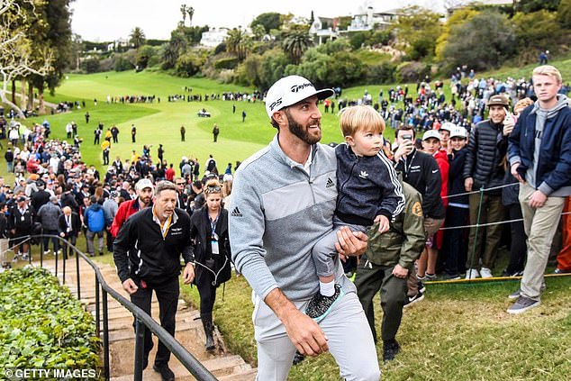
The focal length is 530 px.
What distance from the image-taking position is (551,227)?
5.36 meters

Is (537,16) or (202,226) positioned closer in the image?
(202,226)

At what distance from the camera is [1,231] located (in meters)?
13.2

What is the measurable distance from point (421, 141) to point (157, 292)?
4.59m

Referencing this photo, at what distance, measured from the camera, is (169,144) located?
41.3 m

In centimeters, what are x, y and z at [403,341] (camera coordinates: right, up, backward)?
(123, -158, -550)

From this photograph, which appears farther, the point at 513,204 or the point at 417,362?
the point at 513,204

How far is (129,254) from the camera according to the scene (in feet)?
19.1

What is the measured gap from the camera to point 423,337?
546cm

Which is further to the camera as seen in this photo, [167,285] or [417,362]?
[167,285]

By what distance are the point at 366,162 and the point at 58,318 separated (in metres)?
3.97

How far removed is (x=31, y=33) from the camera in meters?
40.3

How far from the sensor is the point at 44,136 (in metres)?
40.4

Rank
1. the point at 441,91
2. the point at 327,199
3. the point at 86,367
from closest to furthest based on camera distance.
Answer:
the point at 327,199
the point at 86,367
the point at 441,91

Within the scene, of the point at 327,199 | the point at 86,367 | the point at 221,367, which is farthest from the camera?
the point at 221,367

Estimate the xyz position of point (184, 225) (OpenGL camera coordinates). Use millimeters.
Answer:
(-1143, -396, -5941)

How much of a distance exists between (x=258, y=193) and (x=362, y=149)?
712mm

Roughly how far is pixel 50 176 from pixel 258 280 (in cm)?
2058

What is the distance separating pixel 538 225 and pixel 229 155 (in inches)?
1222

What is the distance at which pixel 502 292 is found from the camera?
6258 millimetres

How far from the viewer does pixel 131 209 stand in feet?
26.2

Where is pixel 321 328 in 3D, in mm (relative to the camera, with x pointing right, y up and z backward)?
(223, -842, -3217)

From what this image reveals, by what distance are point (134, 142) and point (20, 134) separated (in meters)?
8.30
